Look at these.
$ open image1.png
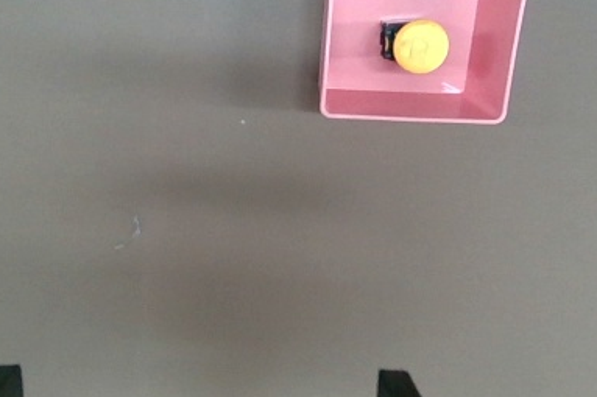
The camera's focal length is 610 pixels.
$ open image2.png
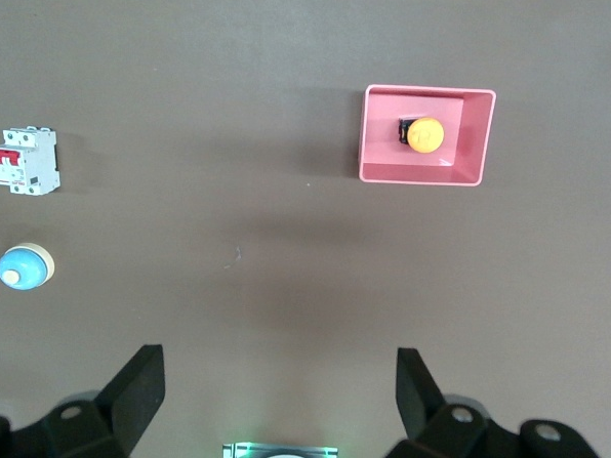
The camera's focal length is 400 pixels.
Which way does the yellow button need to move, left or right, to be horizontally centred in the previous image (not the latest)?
left

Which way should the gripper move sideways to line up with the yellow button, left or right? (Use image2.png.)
right

